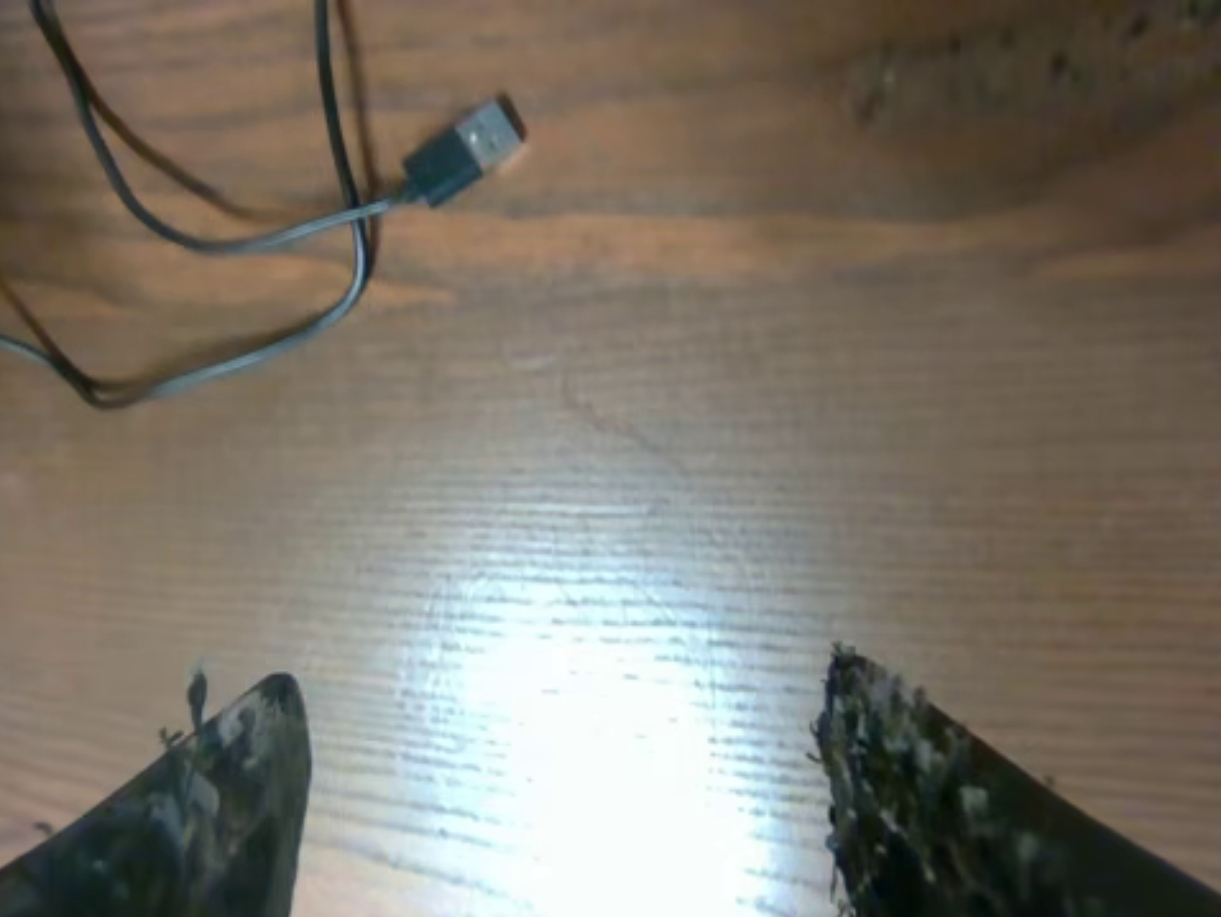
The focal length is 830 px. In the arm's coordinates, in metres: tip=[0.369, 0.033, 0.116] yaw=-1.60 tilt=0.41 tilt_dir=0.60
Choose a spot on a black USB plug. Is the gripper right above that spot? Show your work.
Black USB plug: pixel (453, 162)
Where the gripper would land: (665, 541)
Gap right in the image ≈ -0.055 m
Gap up in the image ≈ 0.097 m
Image right, in the arm's axes = (cos(yaw), sin(yaw)) = (cos(-1.60), sin(-1.60)) = (-0.029, -1.000)
Image up, in the arm's axes = (-sin(yaw), cos(yaw)) = (1.000, -0.029)
Move = gap right × image right + gap up × image up = -0.055 × (-0.029, -1.000) + 0.097 × (1.000, -0.029) = (0.099, 0.052) m
New position = tip + move = (0.369, 0.033) + (0.099, 0.052) = (0.468, 0.085) m
Length of the move = √(0.099² + 0.052²) = 0.112 m
Lined up (within 0.02 m)? 0.112 ≥ 0.02, so no
